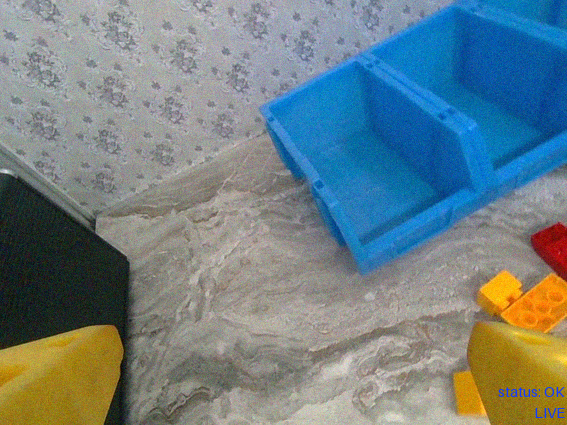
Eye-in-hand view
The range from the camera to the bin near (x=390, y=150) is 19.1 inches.
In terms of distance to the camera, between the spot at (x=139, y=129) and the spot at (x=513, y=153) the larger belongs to the spot at (x=139, y=129).
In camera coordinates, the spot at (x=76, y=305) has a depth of 14.6 inches.
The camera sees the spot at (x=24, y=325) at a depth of 11.9 inches.
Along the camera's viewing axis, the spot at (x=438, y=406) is 11.8 inches out.
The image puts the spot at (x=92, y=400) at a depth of 3.2 inches.
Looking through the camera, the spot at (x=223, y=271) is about 18.0 inches away.
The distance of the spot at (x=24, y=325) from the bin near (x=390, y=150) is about 18.0 inches.
